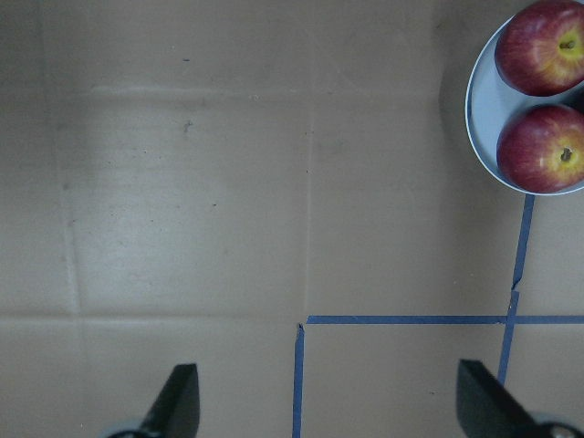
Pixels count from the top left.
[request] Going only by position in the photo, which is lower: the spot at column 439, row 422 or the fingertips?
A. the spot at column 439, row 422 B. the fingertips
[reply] A
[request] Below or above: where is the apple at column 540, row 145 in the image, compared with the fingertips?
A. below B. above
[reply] B
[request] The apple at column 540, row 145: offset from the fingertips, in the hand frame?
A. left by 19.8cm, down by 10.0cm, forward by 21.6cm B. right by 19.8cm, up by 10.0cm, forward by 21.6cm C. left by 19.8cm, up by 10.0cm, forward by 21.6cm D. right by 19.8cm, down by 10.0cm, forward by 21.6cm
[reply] B
